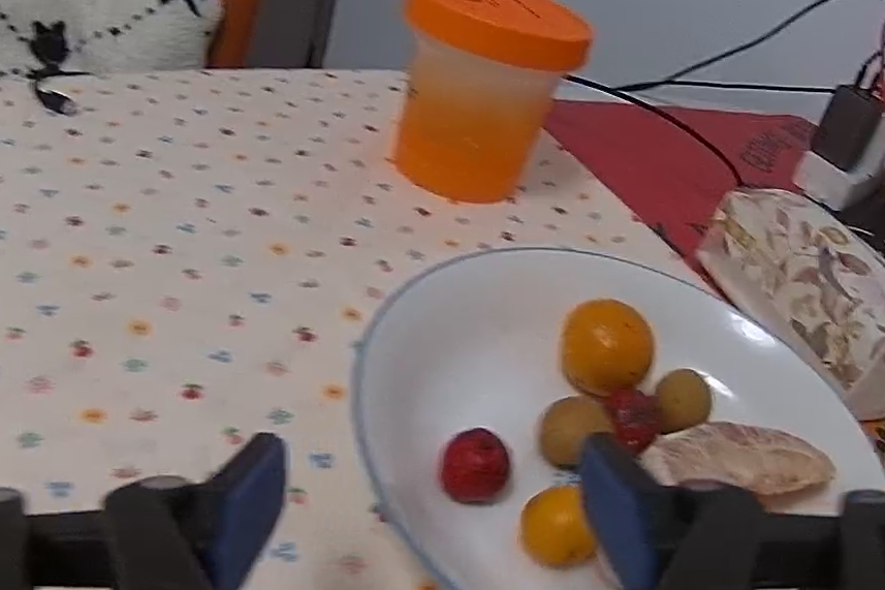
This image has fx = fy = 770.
1. If the tissue box seen at (773, 250) is the target, which direction of camera turn would worsen the aim, left or right?
A. right B. left
B
2. Could the gripper sweep through the whole left half of the photo and hit the small orange seen at (607, 348)?
A. no B. yes
A
3. If you read the photo like a line of English text, does the small orange seen at (607, 348) come before or after the middle?
A. after B. before
A
